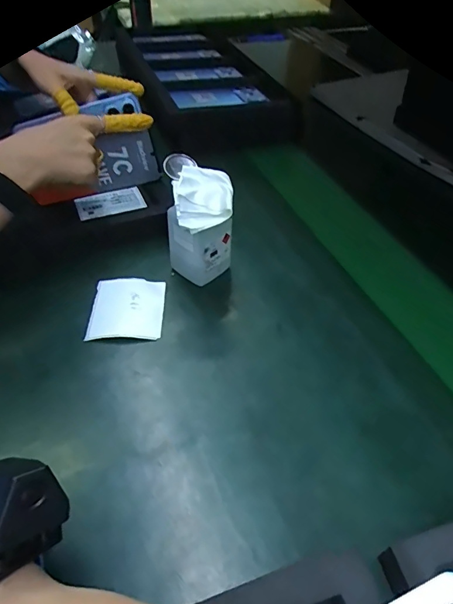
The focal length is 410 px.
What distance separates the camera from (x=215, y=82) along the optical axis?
26.33 inches

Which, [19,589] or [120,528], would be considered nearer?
[19,589]

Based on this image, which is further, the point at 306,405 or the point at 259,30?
the point at 259,30

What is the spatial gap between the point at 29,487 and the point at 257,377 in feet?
0.724

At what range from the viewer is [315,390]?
36.3 cm

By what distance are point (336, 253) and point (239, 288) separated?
0.135 metres

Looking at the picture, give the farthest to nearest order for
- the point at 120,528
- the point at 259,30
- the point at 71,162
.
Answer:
the point at 259,30
the point at 71,162
the point at 120,528

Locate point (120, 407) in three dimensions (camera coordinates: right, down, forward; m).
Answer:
(-0.087, 0.087, 0.338)

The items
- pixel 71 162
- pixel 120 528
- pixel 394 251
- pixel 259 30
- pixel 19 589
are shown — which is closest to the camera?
pixel 19 589

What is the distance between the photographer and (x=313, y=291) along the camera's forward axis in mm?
459

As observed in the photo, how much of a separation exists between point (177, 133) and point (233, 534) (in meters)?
0.549

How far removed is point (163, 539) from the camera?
0.279 meters

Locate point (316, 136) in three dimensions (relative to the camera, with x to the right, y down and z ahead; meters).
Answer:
(0.173, -0.319, 0.787)

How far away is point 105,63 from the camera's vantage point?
0.803m

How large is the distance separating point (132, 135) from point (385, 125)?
0.458 metres

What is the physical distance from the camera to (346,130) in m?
0.733

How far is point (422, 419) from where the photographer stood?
33.7cm

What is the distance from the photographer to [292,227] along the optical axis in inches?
20.84

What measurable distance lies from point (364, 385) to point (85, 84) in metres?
0.473

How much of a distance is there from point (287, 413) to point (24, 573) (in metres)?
0.216

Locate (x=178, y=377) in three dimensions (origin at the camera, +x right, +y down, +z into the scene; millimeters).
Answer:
(-43, 68, 365)

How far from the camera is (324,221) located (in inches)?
20.93

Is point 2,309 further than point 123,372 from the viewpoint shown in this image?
Yes
